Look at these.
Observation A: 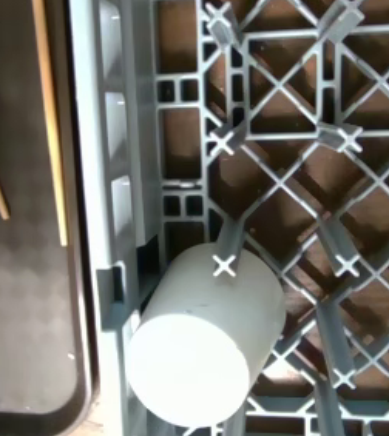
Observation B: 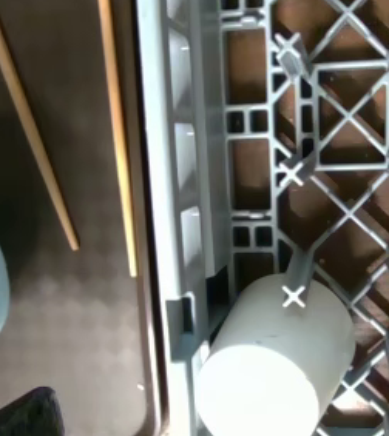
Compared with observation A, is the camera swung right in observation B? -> No
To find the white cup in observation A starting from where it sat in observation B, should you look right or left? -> Left
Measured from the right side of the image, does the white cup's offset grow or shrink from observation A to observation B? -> Shrink
